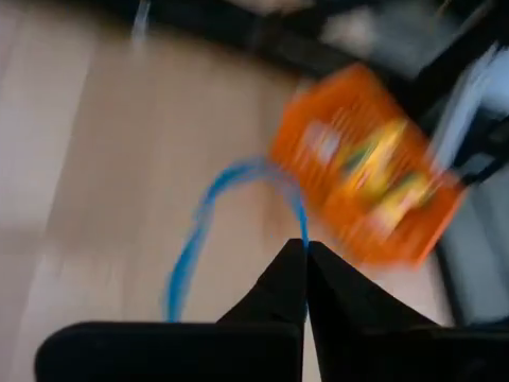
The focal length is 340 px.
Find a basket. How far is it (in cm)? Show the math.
Location: (349, 105)
Edges: (306, 94), (427, 251)
Size in pixels = sqrt((427 - 306)**2 + (251 - 94)**2) = 198 px
True size ~ 15.6 cm
Depth = focal length * true size / size in pixels = 340 * 15.6 / 198 = 26.8 cm
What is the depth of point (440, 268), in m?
0.319
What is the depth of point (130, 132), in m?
0.245
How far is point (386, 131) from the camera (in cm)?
28.4
